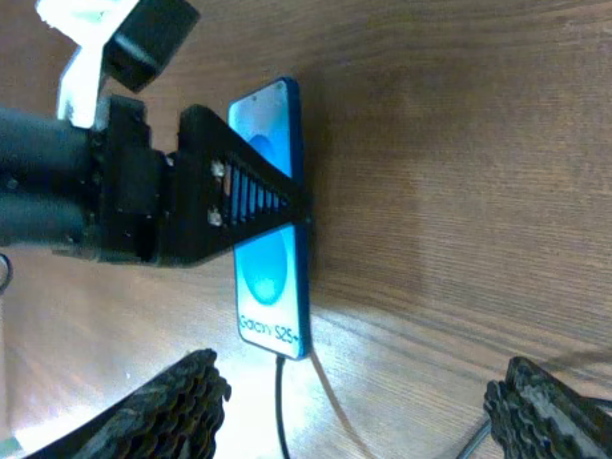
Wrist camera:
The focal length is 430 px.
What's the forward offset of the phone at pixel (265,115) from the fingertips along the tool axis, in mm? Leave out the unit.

180

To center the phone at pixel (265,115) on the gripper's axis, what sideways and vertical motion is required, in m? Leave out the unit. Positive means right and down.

[-0.058, -0.022]

